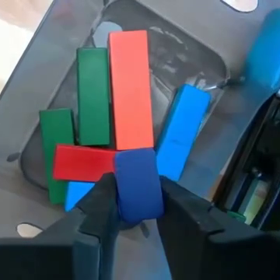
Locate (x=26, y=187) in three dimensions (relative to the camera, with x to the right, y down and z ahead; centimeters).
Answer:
(-9.6, 4.1, 20.5)

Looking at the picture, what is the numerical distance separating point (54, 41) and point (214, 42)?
134 millimetres

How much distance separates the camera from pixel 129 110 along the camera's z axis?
19.5 centimetres

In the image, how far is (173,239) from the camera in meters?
0.082

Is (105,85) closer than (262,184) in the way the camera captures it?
Yes

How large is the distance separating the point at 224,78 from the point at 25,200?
0.200m

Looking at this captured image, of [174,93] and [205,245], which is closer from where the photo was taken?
[205,245]

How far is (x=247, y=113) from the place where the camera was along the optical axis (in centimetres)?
22.7

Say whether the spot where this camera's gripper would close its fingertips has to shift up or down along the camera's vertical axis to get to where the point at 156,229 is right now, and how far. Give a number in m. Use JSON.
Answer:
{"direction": "down", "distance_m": 0.058}

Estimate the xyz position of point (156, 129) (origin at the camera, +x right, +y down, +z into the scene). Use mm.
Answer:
(14, -9, 219)

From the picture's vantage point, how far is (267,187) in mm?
218

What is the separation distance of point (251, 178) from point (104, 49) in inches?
6.12

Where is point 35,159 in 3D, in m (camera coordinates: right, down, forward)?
(-0.088, 0.016, 0.204)

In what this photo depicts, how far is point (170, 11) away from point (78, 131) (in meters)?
0.126

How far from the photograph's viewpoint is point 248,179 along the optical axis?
0.215m

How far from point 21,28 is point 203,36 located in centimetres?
15.1

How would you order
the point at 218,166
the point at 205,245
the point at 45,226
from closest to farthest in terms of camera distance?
the point at 205,245, the point at 45,226, the point at 218,166

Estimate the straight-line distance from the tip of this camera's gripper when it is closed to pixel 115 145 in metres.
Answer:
0.094

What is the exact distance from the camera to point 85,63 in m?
0.188

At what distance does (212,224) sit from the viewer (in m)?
0.066

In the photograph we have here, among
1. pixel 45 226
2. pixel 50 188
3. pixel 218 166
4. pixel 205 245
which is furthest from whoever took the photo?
pixel 218 166

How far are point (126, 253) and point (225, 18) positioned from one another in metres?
0.220

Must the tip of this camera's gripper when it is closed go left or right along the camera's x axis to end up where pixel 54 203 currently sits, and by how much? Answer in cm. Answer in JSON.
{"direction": "left", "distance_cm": 6.6}

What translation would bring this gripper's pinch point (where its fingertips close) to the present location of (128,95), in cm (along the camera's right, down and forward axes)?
(-0.7, -5.4, 8.5)

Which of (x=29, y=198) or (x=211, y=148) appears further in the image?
(x=211, y=148)

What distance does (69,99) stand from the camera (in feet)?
0.673

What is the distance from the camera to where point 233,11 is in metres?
0.222
